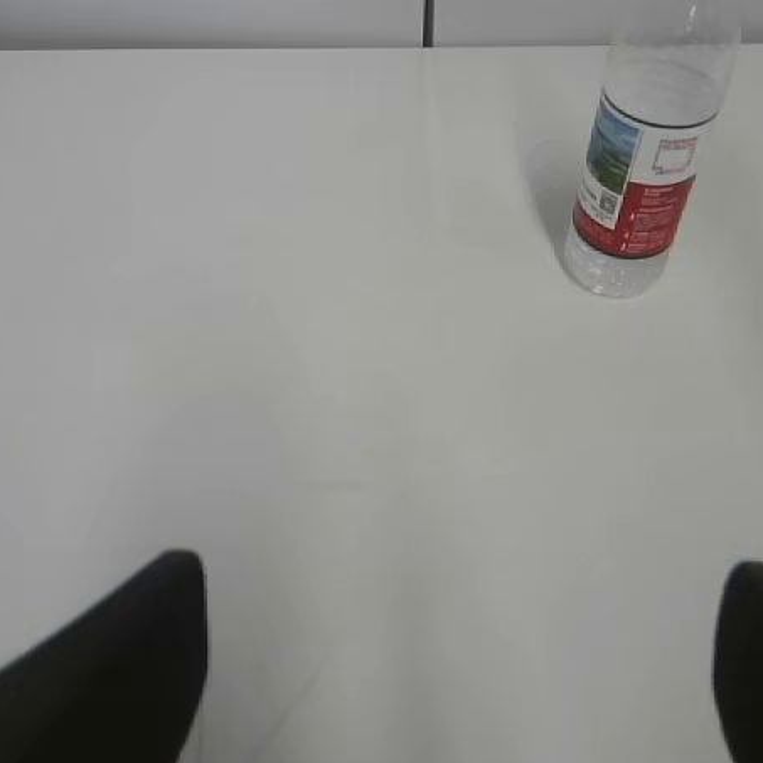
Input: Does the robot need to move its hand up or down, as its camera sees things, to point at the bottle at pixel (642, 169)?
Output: up
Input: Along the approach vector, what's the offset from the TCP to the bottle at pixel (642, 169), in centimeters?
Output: about 31.4 centimetres
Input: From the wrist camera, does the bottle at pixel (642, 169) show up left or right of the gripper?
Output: right
